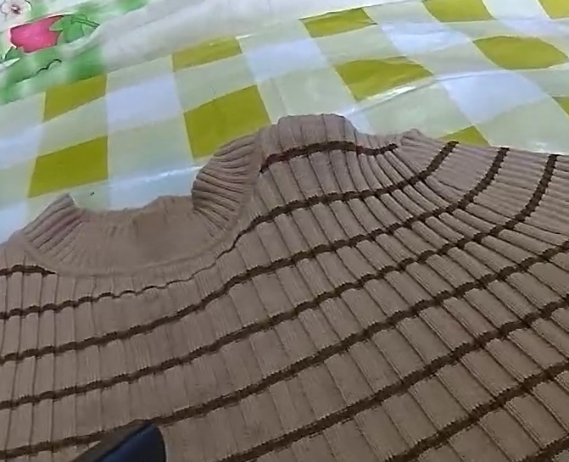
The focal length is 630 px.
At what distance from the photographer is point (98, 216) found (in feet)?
1.173

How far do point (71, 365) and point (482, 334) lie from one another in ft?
0.572

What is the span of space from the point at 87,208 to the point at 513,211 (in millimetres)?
240

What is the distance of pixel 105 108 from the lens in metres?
0.468

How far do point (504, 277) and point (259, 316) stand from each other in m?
0.105

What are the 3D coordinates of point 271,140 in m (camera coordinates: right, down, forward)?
(-0.007, -0.049, 0.339)

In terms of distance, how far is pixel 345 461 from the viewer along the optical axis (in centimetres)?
20.7

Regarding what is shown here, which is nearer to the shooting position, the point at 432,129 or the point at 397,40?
the point at 432,129

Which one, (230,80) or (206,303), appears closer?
(206,303)

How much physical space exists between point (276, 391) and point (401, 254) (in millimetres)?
85

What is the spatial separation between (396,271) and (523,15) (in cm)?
35.7

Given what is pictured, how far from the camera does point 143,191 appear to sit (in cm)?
38.0

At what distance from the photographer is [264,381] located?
0.241 metres

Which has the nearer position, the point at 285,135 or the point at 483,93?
the point at 285,135

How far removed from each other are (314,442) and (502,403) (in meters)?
0.069

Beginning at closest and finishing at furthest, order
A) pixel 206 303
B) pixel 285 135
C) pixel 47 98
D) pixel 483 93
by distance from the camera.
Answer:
pixel 206 303 < pixel 285 135 < pixel 483 93 < pixel 47 98

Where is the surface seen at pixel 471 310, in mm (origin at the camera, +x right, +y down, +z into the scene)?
(74, 32, 242)

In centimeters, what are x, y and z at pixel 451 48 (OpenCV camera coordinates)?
(12.2, -13.9, 45.1)

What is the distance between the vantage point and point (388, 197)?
0.310 m

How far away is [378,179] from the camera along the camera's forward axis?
0.322m

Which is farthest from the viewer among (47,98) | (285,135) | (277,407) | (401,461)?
(47,98)

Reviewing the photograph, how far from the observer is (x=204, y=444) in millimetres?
223

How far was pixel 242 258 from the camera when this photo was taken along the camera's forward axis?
293mm
